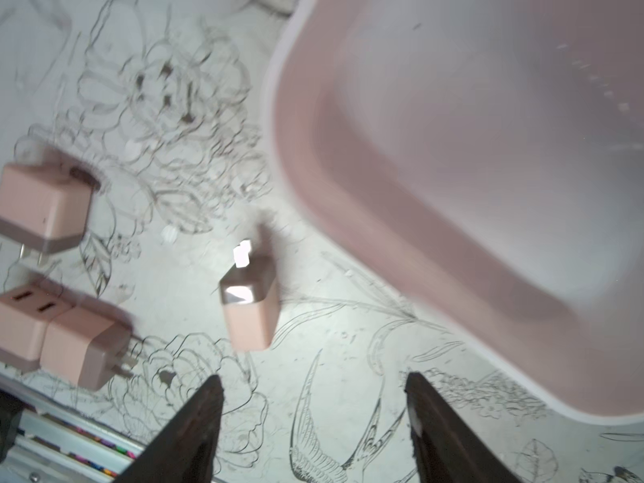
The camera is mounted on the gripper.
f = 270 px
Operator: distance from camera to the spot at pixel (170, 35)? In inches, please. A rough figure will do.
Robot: 6 inches
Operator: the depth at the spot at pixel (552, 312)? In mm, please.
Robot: 197 millimeters
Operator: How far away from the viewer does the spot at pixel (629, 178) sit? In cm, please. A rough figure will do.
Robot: 17 centimeters
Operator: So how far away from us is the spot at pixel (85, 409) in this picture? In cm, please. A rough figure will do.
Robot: 23 centimeters
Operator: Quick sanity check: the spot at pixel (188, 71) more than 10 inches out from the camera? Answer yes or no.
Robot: no
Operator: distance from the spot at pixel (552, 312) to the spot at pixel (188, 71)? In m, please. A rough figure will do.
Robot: 0.29 meters
